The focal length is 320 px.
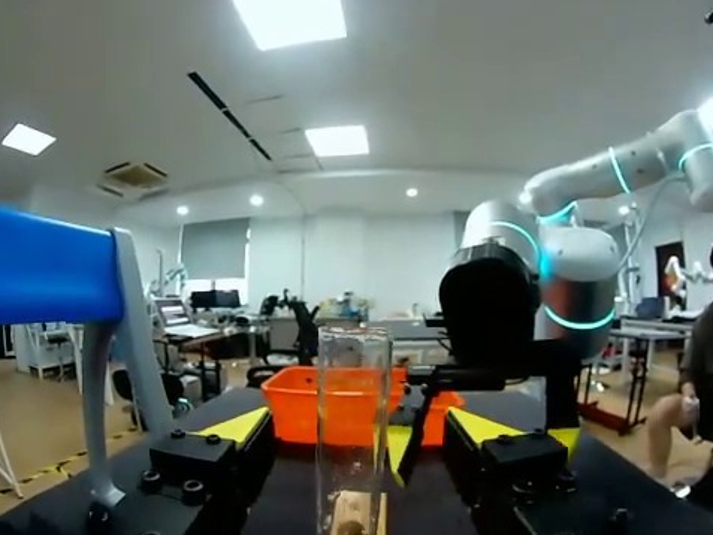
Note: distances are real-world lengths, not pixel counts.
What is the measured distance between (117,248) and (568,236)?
446 millimetres

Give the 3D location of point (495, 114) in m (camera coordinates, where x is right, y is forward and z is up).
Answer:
(1.276, 2.512, 1.452)

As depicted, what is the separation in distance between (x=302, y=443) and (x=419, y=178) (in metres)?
4.015

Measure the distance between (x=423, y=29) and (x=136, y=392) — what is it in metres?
2.236

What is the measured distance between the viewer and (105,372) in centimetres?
20.0

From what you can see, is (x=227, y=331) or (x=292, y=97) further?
(x=292, y=97)

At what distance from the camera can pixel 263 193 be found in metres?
4.387

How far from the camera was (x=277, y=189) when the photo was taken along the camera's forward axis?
426.8cm

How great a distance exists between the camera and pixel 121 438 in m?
1.503

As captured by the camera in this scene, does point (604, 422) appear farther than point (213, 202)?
No

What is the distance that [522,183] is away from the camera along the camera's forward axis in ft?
12.785

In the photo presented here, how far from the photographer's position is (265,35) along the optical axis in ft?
5.042

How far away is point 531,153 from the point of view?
10.335 feet

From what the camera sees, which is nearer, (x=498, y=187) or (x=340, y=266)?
(x=498, y=187)

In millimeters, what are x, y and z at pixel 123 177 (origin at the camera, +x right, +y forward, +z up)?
(-3056, 3246, 1274)

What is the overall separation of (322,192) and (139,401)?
4.513 meters

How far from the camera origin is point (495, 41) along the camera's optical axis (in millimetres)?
1584
